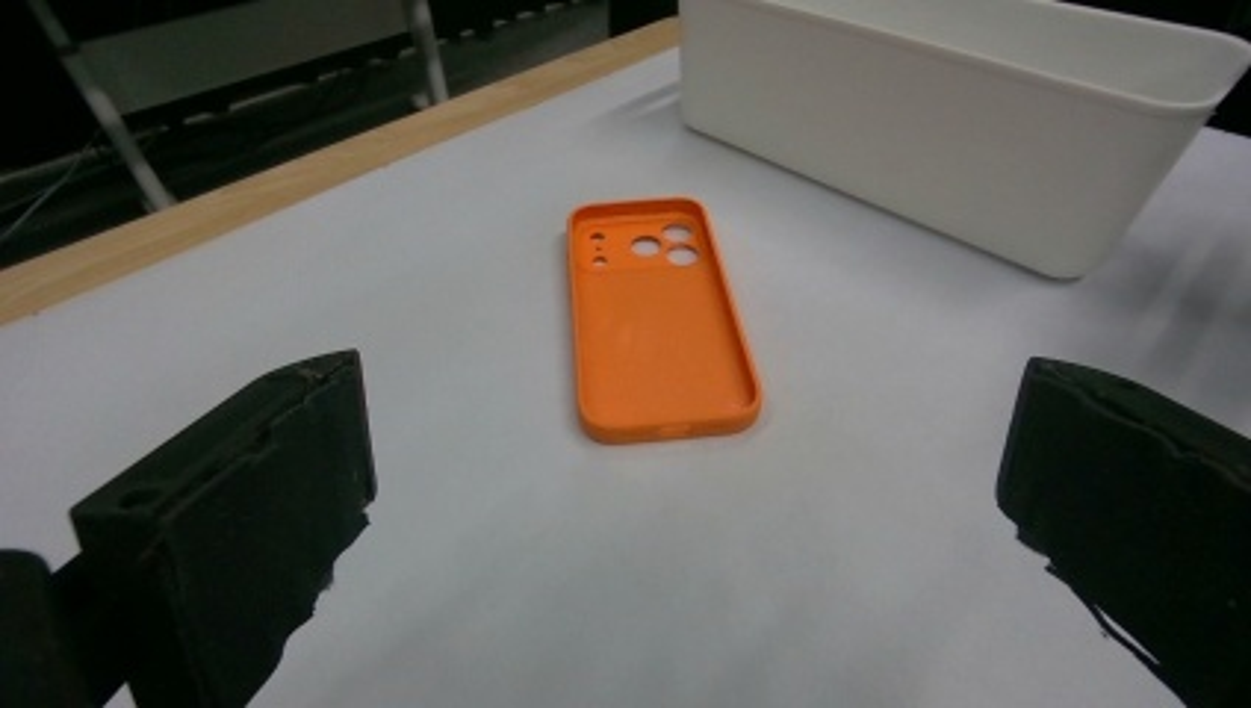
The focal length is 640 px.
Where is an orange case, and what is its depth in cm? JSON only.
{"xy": [665, 370], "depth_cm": 28.1}
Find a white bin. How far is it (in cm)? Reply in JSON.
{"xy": [1001, 116], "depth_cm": 28.8}
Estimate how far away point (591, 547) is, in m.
0.22
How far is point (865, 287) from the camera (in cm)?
31.9
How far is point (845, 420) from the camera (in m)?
0.26
